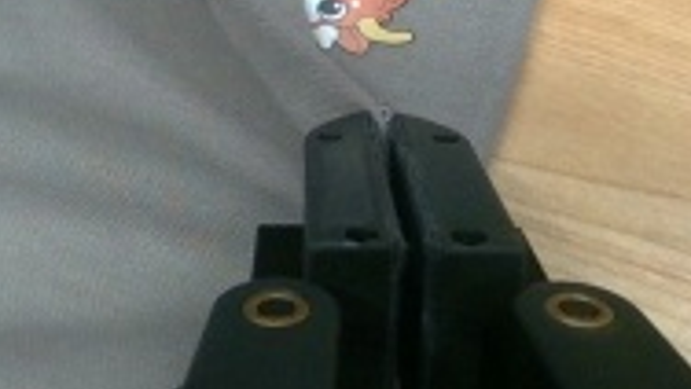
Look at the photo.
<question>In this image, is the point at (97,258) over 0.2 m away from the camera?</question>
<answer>No.</answer>
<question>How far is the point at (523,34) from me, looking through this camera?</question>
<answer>12.2 cm.</answer>
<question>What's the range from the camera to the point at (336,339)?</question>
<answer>Roughly 6.6 cm from the viewpoint.</answer>
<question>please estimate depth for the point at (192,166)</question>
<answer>Close to 9.8 cm.</answer>
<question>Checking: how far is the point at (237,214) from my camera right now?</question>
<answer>The camera is 9.6 cm from the point at (237,214).</answer>
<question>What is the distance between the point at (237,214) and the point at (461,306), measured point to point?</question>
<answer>Close to 3.3 cm.</answer>
